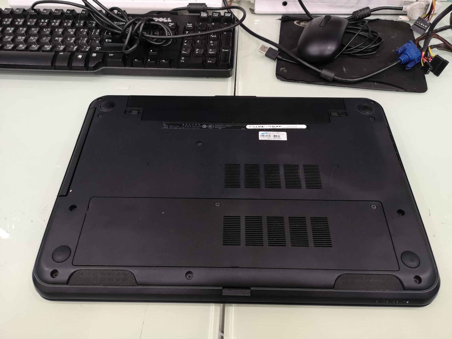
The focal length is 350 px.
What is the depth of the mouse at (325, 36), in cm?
53.0
